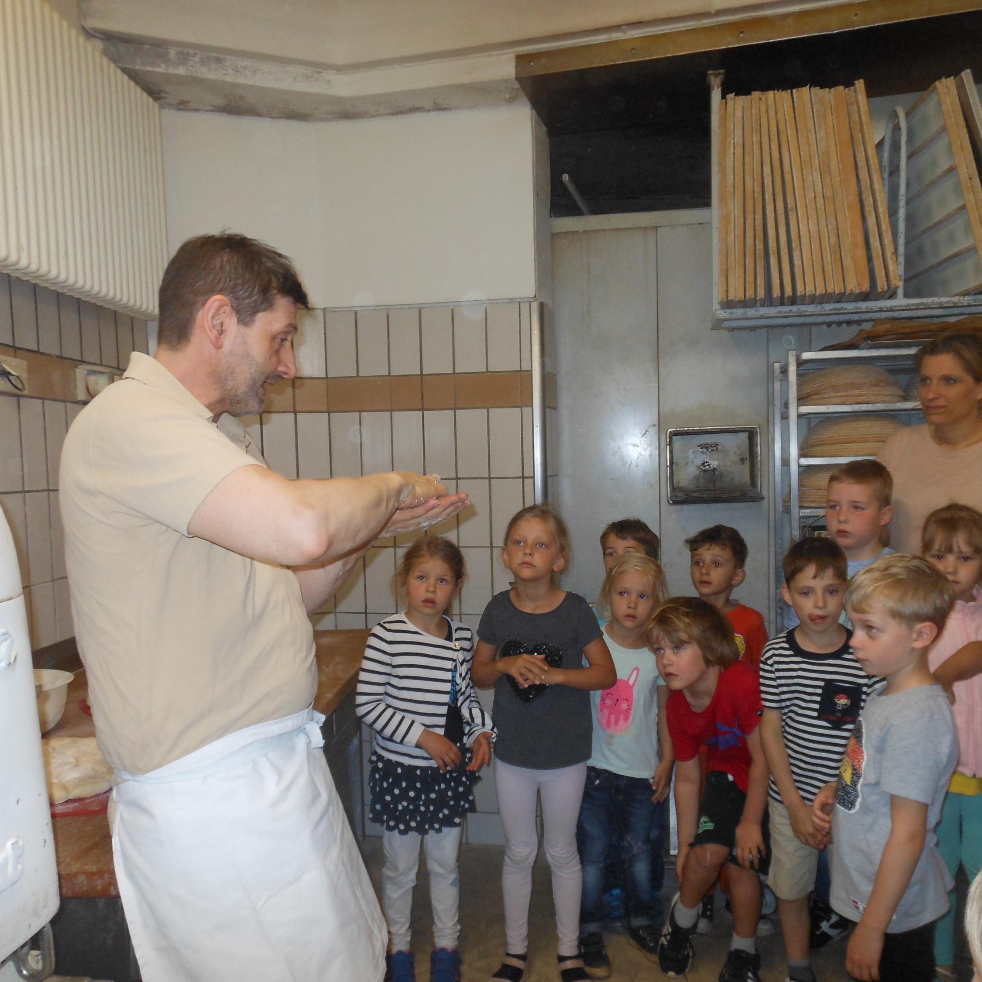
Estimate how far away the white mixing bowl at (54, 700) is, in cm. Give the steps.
Opposite edges: (39, 668), (46, 732)
True size ≈ 15.5 cm
Size in the image = √((46 − 39)² + (732 − 668)²) = 64 px
Focal length ≈ 760 px
Depth = focal length × true size ÷ size in the image = 760 × 15.5 ÷ 64 = 184.1 cm
